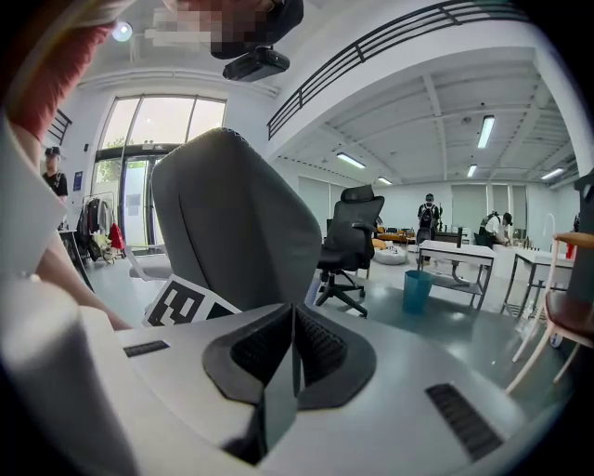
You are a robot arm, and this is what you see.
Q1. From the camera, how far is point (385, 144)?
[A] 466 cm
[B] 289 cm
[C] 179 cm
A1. B

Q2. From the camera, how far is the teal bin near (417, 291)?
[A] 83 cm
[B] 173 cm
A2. A

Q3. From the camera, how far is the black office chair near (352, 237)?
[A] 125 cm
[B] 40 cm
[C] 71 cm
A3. A

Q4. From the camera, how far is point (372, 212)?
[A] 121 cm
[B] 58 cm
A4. A

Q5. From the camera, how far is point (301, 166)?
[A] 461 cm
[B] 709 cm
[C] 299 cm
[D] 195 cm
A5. A

